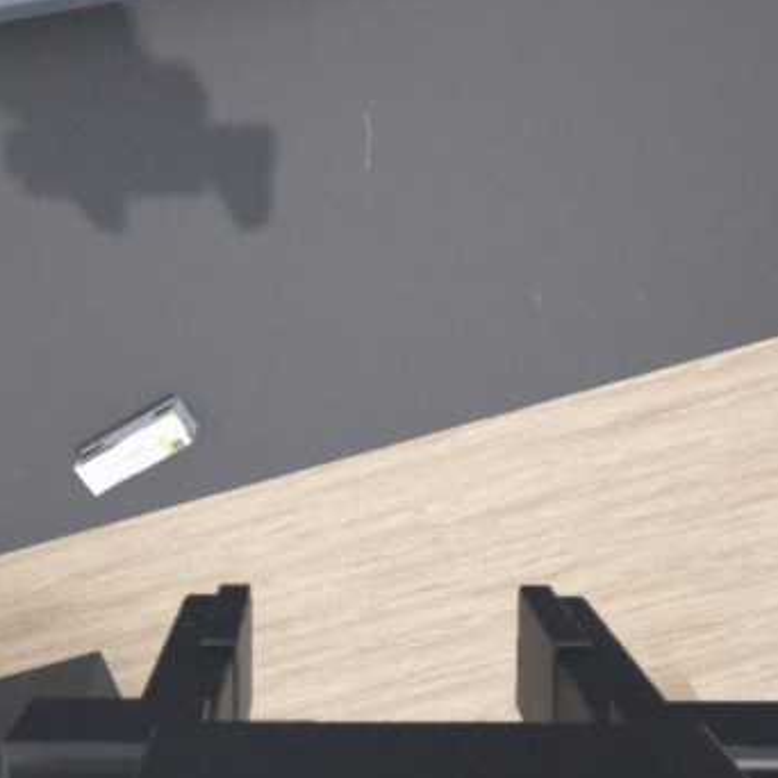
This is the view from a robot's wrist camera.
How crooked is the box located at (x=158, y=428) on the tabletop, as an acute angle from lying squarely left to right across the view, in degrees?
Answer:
29 deg.
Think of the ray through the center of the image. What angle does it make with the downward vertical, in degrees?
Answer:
24 deg.
